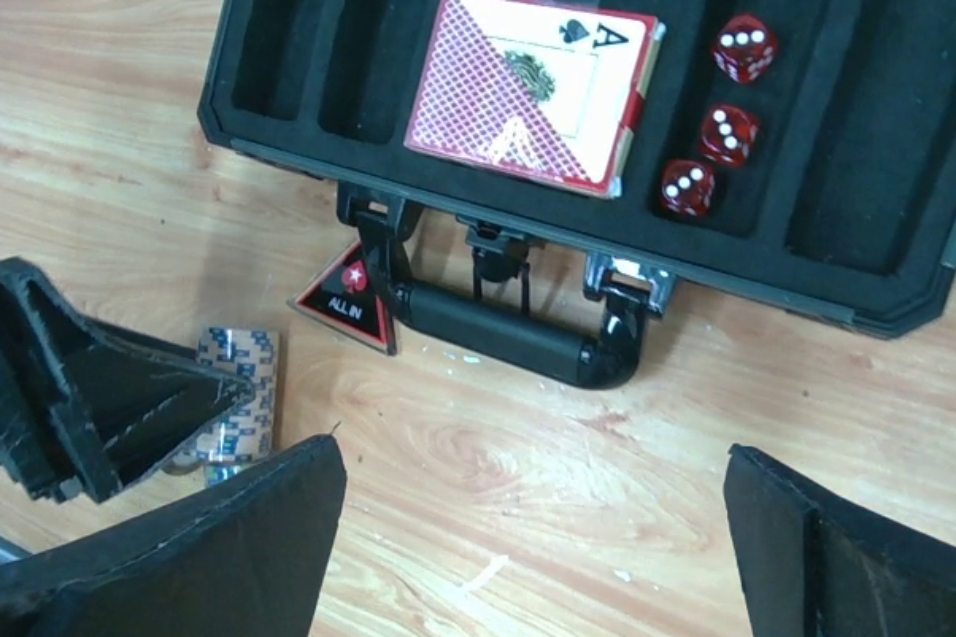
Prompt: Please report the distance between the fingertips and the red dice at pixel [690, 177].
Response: 14.8 cm

